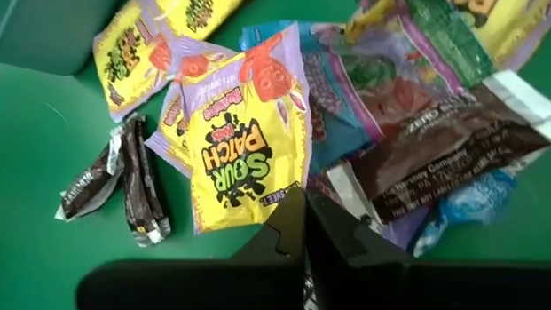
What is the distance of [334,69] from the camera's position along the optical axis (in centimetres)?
12.6

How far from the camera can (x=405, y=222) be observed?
0.11 metres

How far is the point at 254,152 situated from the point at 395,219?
61 millimetres

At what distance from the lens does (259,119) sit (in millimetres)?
121

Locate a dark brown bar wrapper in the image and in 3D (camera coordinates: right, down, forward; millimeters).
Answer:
[436,161], at (56, 2, 101)

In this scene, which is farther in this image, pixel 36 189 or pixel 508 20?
pixel 36 189

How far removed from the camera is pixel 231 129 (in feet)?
0.42

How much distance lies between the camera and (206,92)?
0.14 metres

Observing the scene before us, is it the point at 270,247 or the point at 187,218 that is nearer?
the point at 270,247

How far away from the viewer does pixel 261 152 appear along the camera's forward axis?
4.74 inches

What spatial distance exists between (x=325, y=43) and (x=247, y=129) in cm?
4.9

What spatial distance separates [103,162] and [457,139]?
19.6 centimetres

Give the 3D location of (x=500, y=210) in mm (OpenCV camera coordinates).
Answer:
(81, 20, 103)

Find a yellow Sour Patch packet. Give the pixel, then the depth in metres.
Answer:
(242, 156), 0.124 metres

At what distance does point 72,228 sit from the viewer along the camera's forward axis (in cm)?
22.4

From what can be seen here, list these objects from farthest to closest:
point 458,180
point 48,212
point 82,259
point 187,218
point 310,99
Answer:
point 48,212 → point 82,259 → point 187,218 → point 310,99 → point 458,180

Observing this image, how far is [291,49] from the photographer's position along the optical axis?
119mm

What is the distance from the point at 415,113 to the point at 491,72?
30 millimetres

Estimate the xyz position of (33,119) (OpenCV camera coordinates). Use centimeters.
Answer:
(-23.0, -3.4, 27.1)
